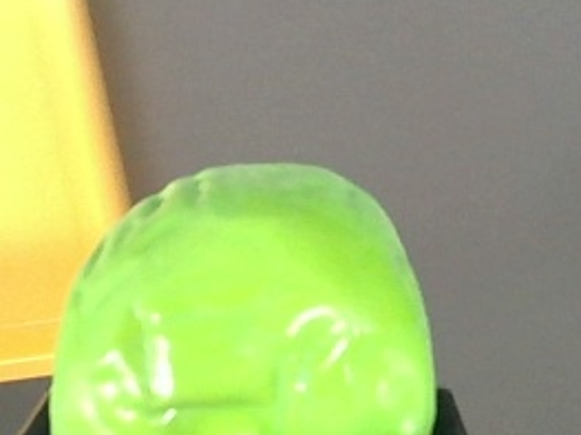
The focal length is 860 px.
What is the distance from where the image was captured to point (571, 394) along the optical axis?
1.805 ft

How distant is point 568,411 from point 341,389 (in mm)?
466

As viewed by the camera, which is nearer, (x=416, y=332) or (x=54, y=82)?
(x=416, y=332)

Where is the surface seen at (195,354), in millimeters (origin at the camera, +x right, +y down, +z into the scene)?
(-14, 20, 127)

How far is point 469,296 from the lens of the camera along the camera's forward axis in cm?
53.3

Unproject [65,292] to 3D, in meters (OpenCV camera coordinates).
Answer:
(-0.140, 0.046, 0.536)

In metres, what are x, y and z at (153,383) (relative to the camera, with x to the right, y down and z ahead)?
(-0.020, 0.024, 0.127)

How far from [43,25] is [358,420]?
0.413 metres

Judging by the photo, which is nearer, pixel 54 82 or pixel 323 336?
pixel 323 336

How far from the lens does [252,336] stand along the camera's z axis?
12.9 cm

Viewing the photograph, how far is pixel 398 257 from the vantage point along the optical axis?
0.147 metres

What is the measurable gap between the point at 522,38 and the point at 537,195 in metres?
0.095

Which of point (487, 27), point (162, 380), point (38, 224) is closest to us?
point (162, 380)

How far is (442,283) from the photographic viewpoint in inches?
20.88

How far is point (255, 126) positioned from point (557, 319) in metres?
0.221

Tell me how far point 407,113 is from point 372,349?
382 mm

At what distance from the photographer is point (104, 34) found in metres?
0.490

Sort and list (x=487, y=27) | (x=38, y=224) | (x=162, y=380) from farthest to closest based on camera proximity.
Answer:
(x=38, y=224) → (x=487, y=27) → (x=162, y=380)

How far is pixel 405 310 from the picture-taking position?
138 mm

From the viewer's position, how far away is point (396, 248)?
150mm

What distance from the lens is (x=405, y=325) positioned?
0.446ft

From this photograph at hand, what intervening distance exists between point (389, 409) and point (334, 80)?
37.9cm
